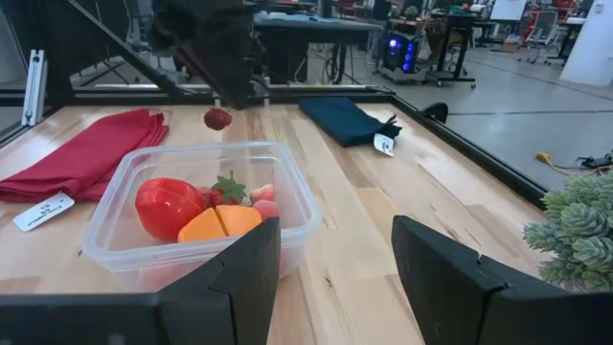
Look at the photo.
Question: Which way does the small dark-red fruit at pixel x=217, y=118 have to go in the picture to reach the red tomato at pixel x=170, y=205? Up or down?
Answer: down

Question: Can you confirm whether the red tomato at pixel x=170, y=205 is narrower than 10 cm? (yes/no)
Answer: yes

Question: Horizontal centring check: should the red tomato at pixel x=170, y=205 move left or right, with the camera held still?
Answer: right

